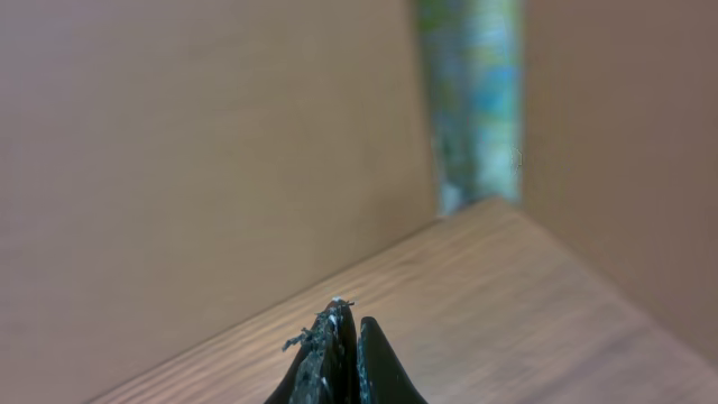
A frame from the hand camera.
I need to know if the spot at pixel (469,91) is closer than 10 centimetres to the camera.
no
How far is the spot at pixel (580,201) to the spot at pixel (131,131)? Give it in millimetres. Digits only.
313
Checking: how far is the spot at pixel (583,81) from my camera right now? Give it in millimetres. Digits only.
227
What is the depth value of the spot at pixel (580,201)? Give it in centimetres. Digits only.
27.5
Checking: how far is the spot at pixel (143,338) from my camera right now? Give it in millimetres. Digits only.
305
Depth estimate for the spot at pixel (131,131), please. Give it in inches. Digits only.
8.4
